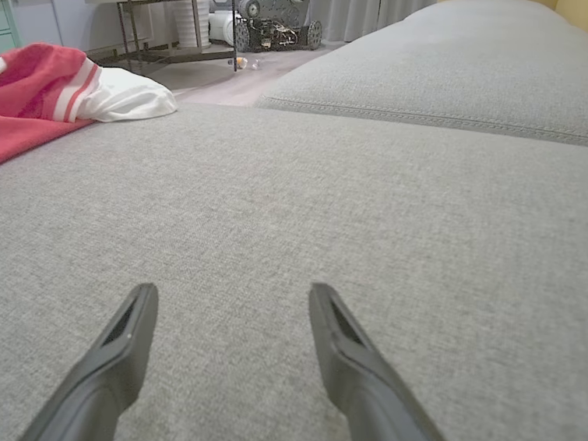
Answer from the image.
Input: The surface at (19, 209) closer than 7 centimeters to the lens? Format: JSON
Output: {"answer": false}
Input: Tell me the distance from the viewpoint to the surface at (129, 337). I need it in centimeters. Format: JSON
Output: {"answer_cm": 7.8}
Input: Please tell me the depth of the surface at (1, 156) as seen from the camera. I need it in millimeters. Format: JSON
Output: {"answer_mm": 222}
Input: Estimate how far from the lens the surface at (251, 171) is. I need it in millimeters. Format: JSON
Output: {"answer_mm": 212}
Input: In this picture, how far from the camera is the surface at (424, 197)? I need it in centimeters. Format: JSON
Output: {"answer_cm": 18.8}
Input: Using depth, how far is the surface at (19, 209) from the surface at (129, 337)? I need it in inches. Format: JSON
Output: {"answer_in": 5.6}
